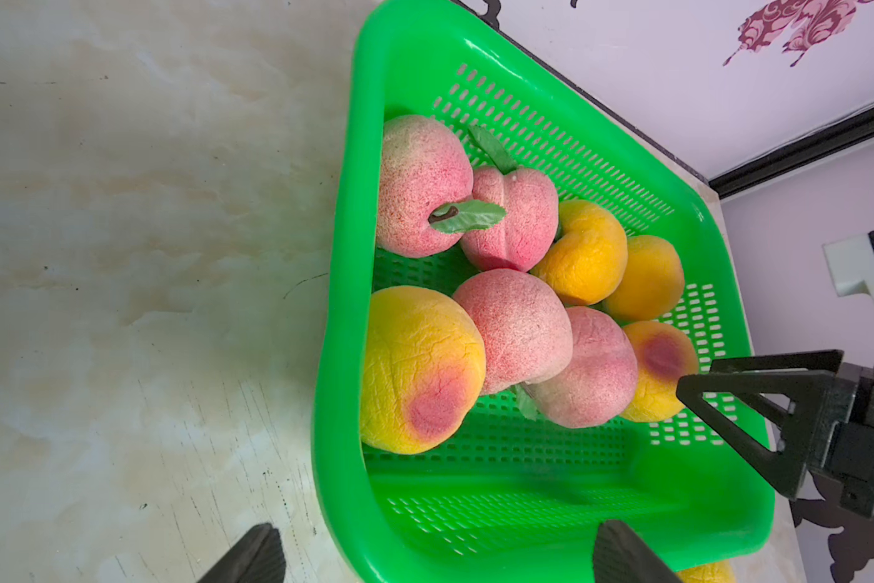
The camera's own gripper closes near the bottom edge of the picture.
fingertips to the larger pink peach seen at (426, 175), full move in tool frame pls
0.3 cm left, then 5.0 cm up, then 15.8 cm forward
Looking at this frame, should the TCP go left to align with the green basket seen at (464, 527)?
nope
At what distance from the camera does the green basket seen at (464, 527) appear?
approx. 19.2 cm
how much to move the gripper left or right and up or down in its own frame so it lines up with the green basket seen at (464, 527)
1.5 cm right, then 8.1 cm down
